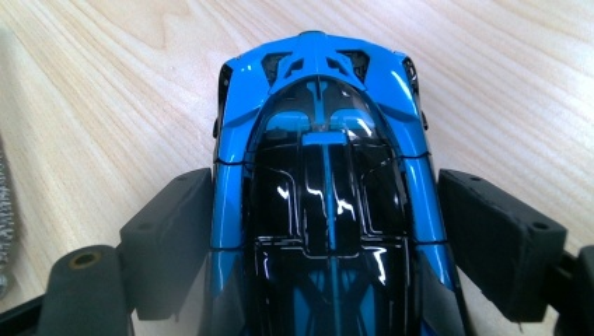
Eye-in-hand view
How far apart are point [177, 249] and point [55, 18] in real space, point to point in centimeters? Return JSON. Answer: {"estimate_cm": 16.1}
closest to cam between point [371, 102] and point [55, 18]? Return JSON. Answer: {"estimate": "point [371, 102]"}
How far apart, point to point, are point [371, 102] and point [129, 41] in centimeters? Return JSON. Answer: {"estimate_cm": 12.7}
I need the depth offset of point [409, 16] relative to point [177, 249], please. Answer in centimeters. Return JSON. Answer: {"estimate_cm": 7.7}
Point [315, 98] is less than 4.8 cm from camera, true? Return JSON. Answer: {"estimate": false}
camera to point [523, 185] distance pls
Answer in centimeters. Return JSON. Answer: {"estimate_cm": 10.9}
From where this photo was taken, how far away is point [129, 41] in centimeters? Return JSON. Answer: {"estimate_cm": 14.6}
